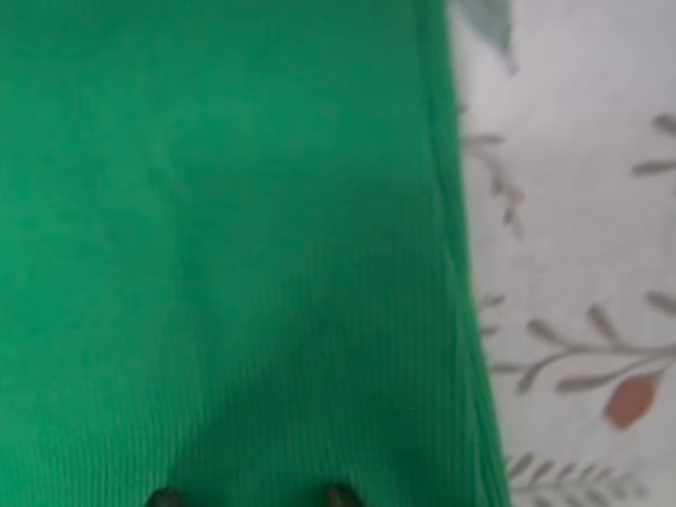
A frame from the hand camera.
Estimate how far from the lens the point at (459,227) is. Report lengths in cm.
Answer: 9.5 centimeters.
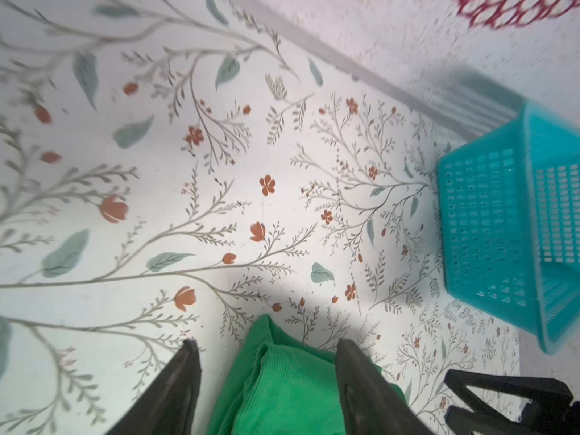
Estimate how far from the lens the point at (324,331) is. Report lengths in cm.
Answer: 24.3 centimeters.
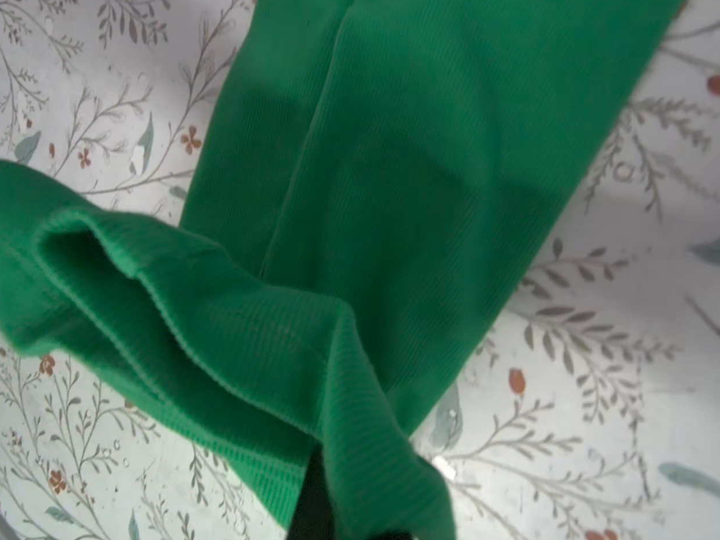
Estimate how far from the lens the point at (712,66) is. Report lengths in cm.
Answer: 12.6 centimeters.
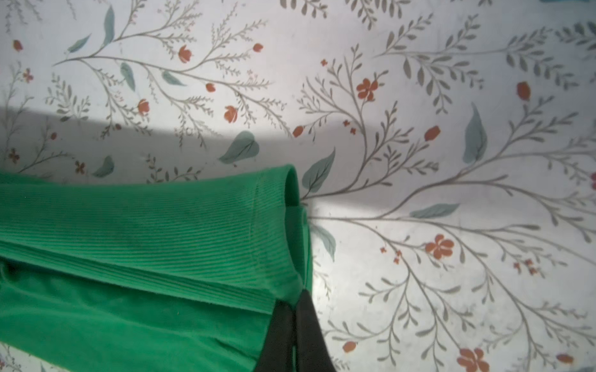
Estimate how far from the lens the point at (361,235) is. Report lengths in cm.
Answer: 15.1 centimeters.
